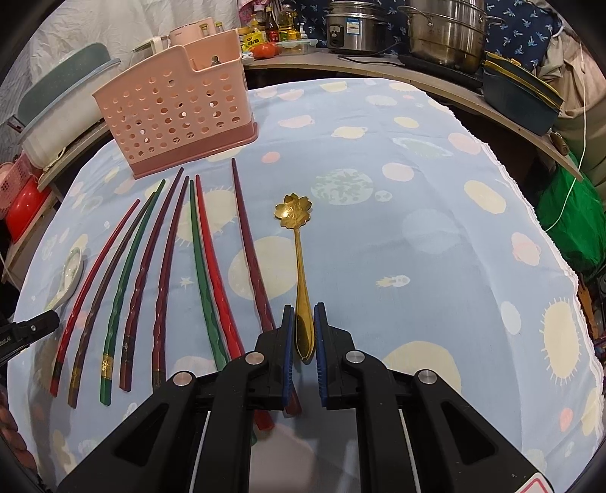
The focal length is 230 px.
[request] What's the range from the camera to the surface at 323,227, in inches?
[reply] ~6.6 inches
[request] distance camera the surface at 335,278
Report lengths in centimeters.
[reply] ~14.3 centimeters
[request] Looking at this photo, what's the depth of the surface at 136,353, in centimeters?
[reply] ~12.1 centimeters
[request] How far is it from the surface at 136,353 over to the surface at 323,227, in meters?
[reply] ~0.163 meters
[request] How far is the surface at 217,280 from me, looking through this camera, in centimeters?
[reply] ~14.9 centimeters
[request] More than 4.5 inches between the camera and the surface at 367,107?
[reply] Yep
